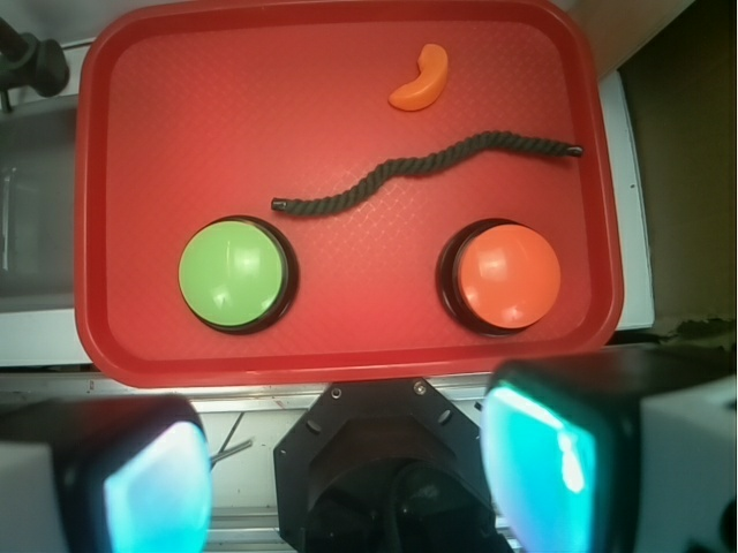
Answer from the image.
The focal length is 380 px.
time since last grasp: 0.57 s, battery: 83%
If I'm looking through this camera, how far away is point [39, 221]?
290 millimeters
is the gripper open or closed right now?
open
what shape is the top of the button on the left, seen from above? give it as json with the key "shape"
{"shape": "round"}
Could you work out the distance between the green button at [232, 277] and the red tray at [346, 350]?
99 millimeters
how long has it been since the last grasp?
it's been 0.57 s since the last grasp.
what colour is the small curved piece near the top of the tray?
orange
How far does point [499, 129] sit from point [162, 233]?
277 millimeters
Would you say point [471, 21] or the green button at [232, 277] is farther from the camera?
point [471, 21]
